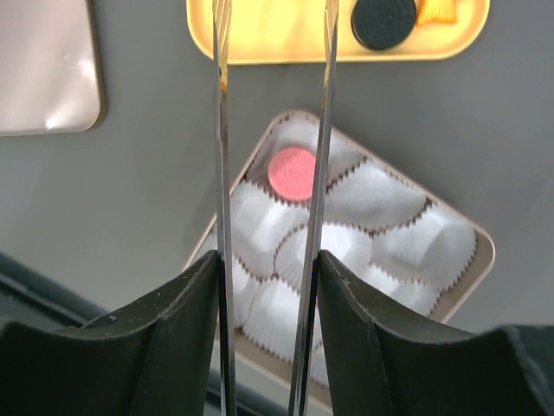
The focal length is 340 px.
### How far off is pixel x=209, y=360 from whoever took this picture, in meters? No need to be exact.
Approx. 0.12 meters.

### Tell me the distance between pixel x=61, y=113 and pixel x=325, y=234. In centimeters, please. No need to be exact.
Approx. 25 centimeters.

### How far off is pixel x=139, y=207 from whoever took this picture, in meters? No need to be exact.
Approx. 0.31 meters.

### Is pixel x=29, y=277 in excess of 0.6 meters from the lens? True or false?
False.

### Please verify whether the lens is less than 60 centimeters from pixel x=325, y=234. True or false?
True.

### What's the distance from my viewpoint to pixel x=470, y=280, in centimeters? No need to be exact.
Approx. 25 centimeters.

